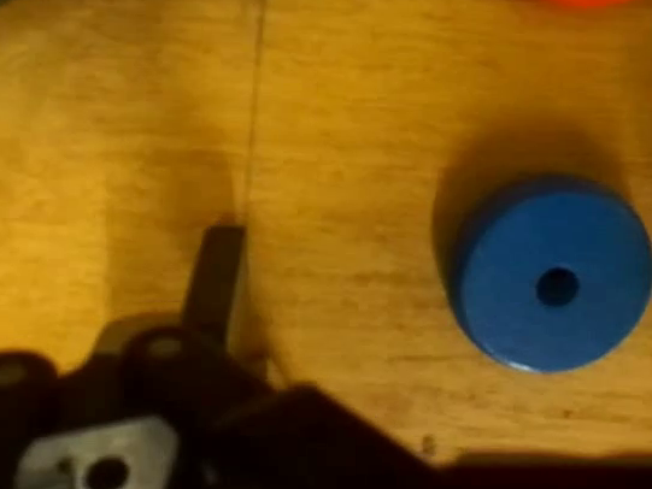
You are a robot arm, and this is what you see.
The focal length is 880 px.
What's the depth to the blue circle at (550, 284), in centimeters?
15.9

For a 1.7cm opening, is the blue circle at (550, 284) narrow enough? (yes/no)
no

